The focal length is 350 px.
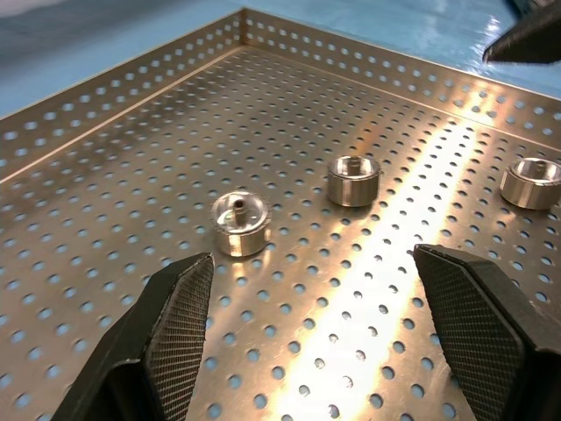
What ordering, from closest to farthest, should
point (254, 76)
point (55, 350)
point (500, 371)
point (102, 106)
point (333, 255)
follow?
point (500, 371), point (55, 350), point (333, 255), point (102, 106), point (254, 76)

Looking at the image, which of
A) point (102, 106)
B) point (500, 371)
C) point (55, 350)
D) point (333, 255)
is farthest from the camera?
point (102, 106)

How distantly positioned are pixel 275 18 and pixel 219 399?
357 mm

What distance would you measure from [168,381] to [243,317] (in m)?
0.12

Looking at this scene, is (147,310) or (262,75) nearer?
(147,310)

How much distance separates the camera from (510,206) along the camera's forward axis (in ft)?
0.81

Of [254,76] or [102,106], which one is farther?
[254,76]

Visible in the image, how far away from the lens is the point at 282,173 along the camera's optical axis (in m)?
0.27

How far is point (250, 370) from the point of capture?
16.6 centimetres

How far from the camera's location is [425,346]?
176 millimetres

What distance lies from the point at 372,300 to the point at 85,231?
184 mm

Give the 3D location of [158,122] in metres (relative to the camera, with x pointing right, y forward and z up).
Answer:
(-0.106, 0.299, 0.078)

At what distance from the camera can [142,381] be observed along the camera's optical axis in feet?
0.20

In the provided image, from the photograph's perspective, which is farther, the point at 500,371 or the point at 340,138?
the point at 340,138

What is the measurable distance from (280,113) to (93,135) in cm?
16.1

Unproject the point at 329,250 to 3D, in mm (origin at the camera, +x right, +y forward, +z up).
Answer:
(31, 217, -25)

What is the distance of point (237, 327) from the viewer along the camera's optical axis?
0.589ft

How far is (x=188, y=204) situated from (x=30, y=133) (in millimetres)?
127

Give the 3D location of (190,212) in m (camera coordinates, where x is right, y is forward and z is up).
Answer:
(-0.061, 0.236, -0.001)

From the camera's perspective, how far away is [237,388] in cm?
15.9

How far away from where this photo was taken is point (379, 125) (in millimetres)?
309

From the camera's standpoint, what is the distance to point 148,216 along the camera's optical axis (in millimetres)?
232

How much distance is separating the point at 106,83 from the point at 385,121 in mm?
241
